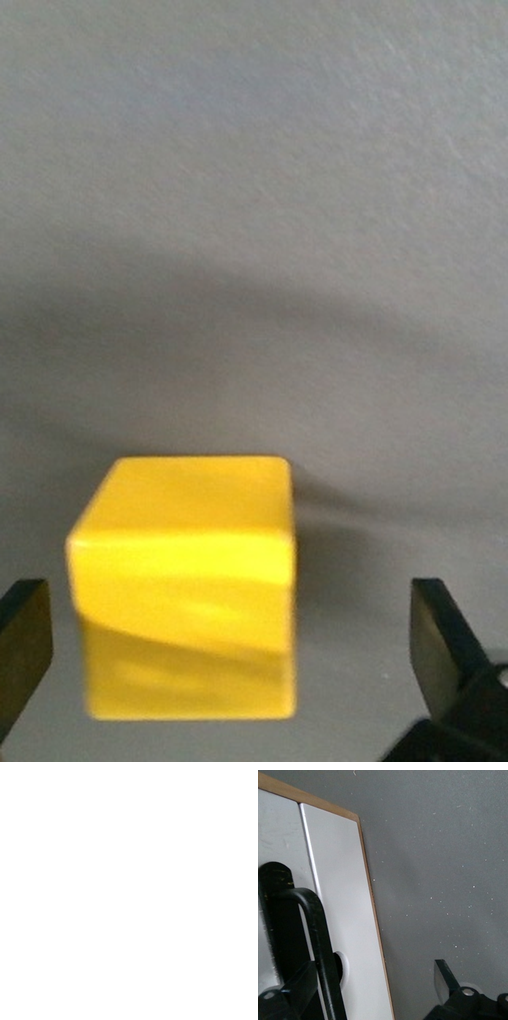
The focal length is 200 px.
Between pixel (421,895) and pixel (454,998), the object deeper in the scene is pixel (421,895).
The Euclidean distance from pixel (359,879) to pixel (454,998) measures 7.6 inches.
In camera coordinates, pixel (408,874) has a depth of 10.8 inches.
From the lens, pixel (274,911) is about 5.6 inches away.
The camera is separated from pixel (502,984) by 9.9 inches.
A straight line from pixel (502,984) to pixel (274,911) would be 10.8 inches long.
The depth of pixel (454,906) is 10.2 inches.
